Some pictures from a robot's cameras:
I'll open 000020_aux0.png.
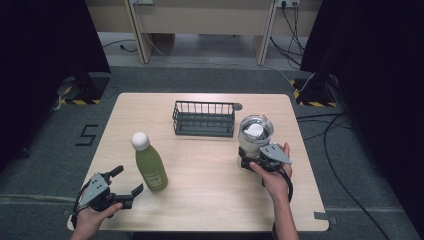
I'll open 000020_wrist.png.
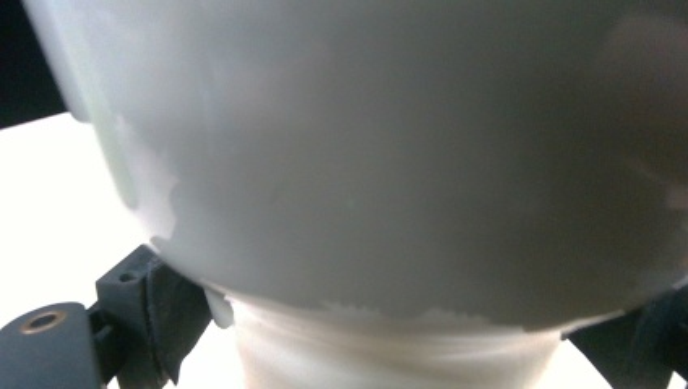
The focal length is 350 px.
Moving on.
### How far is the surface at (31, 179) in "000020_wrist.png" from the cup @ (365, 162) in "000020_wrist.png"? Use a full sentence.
Between the surface at (31, 179) in "000020_wrist.png" and the cup @ (365, 162) in "000020_wrist.png", the distance is 16.5 inches.

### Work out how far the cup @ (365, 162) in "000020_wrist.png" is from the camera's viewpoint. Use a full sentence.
The cup @ (365, 162) in "000020_wrist.png" has a depth from the camera of 1.8 inches.

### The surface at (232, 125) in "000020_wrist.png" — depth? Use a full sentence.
The surface at (232, 125) in "000020_wrist.png" sits 1.9 inches from the camera.

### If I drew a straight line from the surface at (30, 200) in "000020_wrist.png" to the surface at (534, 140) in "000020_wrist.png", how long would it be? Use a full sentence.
The straight-line distance between the surface at (30, 200) in "000020_wrist.png" and the surface at (534, 140) in "000020_wrist.png" is 15.6 inches.

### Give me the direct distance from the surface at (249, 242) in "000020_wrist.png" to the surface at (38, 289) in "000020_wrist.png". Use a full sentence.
In the real scene, the surface at (249, 242) in "000020_wrist.png" and the surface at (38, 289) in "000020_wrist.png" are separated by 9.7 inches, point to point.

